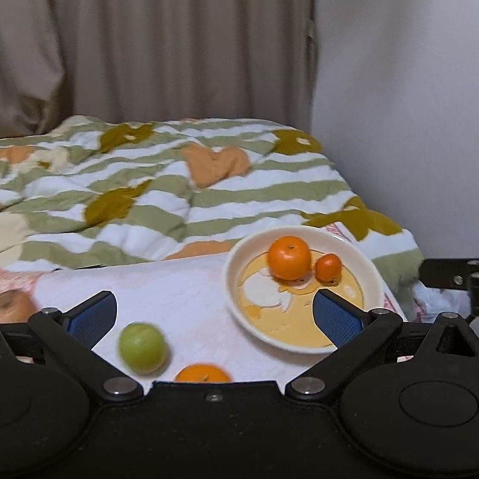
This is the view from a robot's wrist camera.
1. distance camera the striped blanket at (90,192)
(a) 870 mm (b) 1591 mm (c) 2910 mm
(a) 870 mm
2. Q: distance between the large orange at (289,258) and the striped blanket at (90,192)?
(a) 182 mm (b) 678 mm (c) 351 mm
(b) 678 mm
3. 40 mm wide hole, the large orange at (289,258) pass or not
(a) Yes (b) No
(b) No
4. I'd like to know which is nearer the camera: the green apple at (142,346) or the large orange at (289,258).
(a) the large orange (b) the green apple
(b) the green apple
